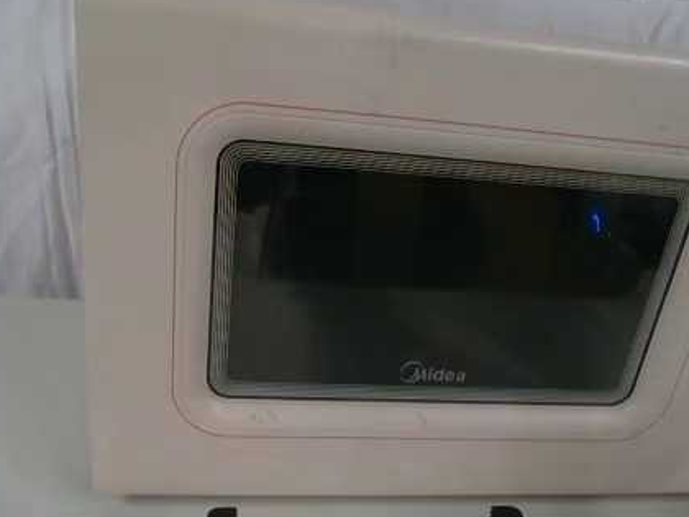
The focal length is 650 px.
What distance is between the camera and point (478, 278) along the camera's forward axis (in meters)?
0.31

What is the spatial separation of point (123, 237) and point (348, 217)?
0.317ft

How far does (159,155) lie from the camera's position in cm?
26.2

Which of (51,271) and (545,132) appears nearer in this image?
(545,132)

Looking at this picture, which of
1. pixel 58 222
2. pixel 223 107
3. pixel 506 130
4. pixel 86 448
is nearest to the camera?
pixel 223 107

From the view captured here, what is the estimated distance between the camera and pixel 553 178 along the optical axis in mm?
298

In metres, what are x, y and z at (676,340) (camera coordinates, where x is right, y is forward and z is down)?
(0.174, 0.343, 0.043)

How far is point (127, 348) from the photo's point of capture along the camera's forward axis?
291 millimetres

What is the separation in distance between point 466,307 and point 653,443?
0.486ft

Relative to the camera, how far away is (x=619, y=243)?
12.56 inches

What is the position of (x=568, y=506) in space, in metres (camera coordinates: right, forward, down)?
(0.131, 0.374, 0.146)

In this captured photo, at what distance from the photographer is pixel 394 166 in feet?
0.93

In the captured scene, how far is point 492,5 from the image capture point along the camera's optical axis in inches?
23.95

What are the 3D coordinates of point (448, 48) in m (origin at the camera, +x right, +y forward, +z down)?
(0.041, 0.265, -0.083)

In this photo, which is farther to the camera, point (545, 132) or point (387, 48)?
point (545, 132)

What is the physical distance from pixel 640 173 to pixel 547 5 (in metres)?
0.37

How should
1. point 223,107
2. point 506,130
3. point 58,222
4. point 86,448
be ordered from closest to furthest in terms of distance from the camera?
point 223,107 < point 506,130 < point 86,448 < point 58,222

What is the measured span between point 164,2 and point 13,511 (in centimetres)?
26.5

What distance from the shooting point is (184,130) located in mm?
259

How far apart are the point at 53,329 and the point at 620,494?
0.42m

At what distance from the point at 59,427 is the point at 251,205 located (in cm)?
22.0

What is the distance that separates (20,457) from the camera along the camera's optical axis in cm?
36.4

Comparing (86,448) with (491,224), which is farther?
(86,448)
